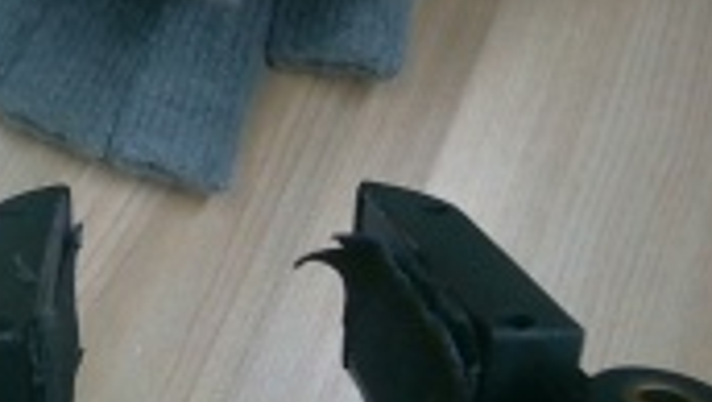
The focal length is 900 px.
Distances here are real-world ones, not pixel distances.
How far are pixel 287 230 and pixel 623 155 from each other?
0.267ft

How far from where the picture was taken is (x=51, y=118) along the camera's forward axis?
0.167 m

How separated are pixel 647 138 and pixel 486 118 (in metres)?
0.039

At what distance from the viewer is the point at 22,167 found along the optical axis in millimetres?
168

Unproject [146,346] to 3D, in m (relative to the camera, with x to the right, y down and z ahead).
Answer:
(-0.039, 0.027, 0.163)

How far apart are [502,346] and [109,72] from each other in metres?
0.118

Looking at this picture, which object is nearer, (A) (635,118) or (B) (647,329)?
(B) (647,329)

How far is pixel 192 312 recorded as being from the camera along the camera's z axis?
16.9 centimetres

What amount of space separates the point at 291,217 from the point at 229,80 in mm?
30

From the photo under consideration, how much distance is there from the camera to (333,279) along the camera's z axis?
0.596ft

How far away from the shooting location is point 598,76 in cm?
22.6

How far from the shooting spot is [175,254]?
17.2 cm

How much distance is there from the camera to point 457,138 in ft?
0.674

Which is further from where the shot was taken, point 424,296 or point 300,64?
point 300,64

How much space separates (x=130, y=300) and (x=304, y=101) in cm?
5.9

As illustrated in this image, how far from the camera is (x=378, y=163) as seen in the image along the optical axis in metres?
0.196

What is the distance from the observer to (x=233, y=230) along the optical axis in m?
0.179

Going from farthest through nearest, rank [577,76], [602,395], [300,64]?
[577,76]
[300,64]
[602,395]

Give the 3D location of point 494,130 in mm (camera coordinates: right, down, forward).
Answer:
(29, -15, 209)

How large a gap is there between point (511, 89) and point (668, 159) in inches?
1.52

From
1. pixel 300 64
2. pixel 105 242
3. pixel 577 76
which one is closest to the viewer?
pixel 105 242

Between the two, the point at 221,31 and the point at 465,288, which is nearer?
the point at 465,288

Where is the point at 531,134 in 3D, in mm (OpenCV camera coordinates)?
(37, -14, 212)
